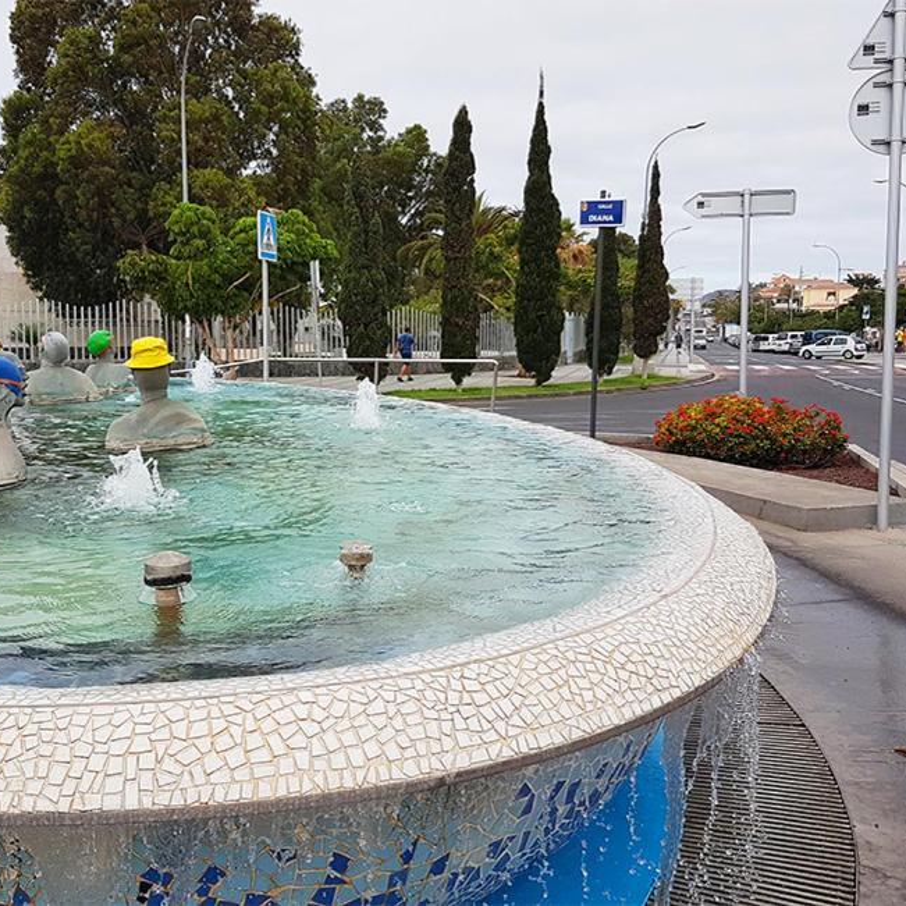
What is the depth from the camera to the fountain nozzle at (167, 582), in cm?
291.4
